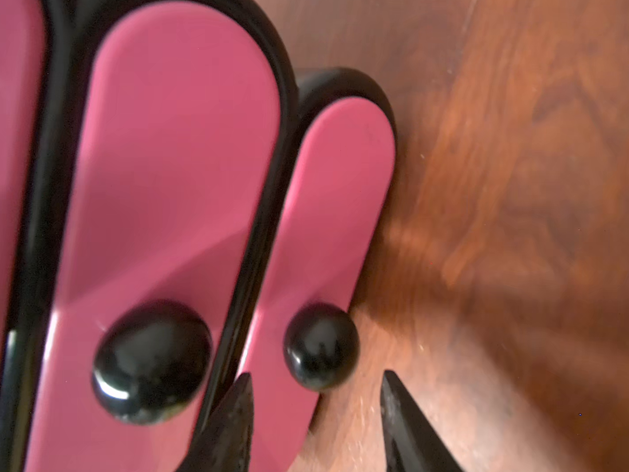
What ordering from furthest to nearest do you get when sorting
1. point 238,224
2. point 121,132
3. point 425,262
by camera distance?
point 425,262, point 238,224, point 121,132

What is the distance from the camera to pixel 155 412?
7.8cm

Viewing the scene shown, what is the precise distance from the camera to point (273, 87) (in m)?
0.09

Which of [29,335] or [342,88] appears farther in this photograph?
[342,88]

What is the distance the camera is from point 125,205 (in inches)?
3.07

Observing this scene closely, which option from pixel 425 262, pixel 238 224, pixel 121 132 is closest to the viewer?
pixel 121 132

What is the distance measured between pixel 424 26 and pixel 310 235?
107 millimetres

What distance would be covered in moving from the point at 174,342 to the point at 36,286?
0.114ft

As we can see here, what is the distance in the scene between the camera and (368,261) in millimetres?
148

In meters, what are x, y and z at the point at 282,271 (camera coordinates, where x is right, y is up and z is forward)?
(-0.012, -0.012, 0.110)

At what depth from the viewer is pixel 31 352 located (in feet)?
0.26

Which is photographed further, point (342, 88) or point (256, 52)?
point (342, 88)

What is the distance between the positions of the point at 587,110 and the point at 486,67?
0.04 metres

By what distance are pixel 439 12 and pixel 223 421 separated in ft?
0.54

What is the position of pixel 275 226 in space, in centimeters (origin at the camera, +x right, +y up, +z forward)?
(-1.4, 0.3, 10.4)

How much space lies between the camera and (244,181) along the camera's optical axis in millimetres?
93

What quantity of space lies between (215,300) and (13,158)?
0.06m

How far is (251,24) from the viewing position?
81mm

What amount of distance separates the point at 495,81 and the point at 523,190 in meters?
0.04

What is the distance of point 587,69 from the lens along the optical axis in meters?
0.09

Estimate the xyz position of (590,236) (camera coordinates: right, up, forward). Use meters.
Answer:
(0.081, 0.000, 0.086)

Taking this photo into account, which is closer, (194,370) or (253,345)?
(194,370)

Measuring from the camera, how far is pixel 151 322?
0.08 meters
